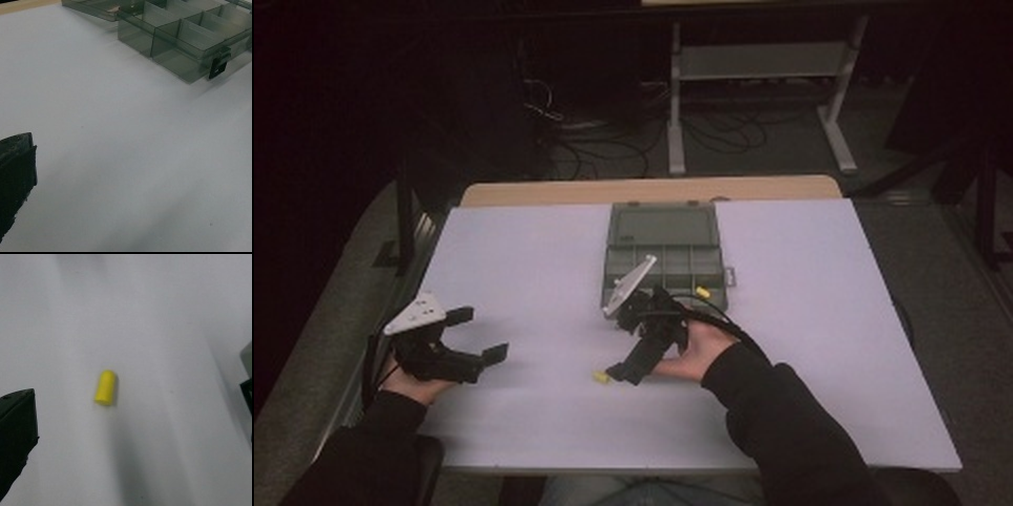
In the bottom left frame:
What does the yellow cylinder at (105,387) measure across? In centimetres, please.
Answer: 1.3 cm.
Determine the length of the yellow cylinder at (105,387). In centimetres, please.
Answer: 2.4 cm.
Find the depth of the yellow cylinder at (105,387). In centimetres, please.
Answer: 15.7 cm.
